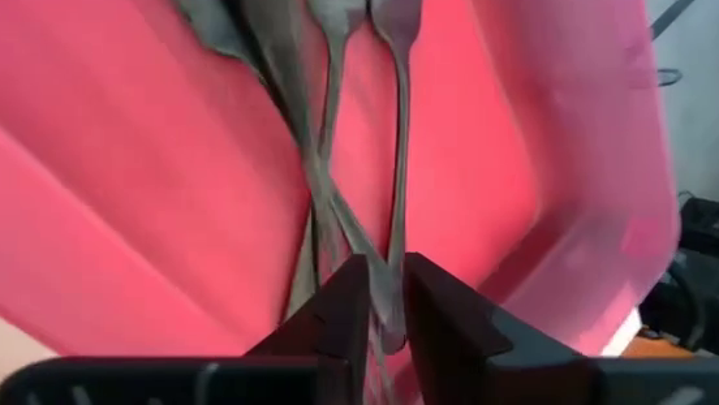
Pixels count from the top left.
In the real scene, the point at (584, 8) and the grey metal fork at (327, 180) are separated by four inches, point to point.
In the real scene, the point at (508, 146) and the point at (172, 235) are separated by six inches, point to point.
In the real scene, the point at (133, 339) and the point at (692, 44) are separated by ninety-five inches, point to point.
